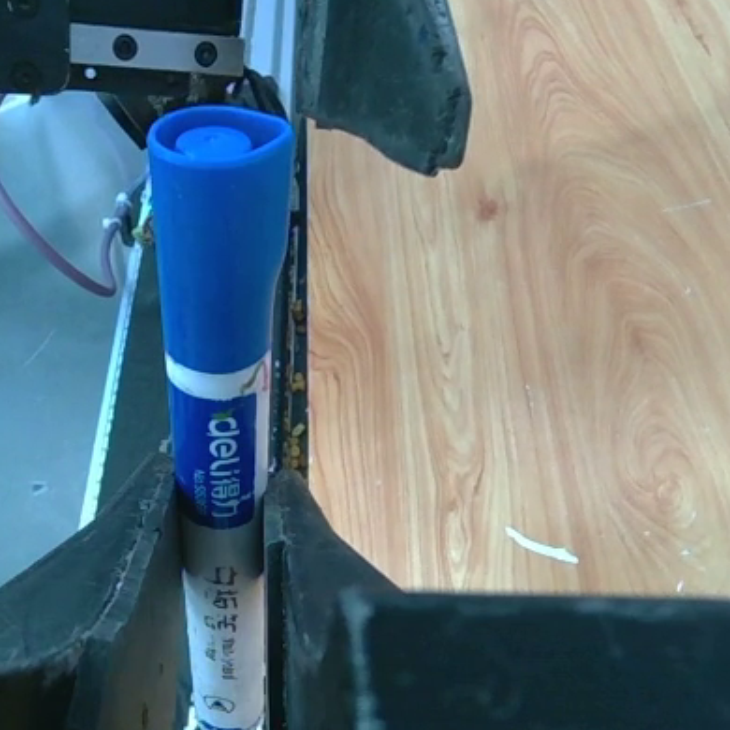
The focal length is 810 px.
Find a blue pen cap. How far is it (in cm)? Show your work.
Pixel: (218, 145)
Opposite edges: (221, 105), (221, 373)
Size in the image = 373 - 105 = 268 px
Actual size ≈ 3.3 cm
Distance from the camera = focal length * actual size / size in the image = 810 * 3.3 / 268 = 10.0 cm
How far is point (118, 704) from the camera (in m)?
0.076
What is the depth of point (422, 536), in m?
0.378
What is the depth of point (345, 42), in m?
0.165
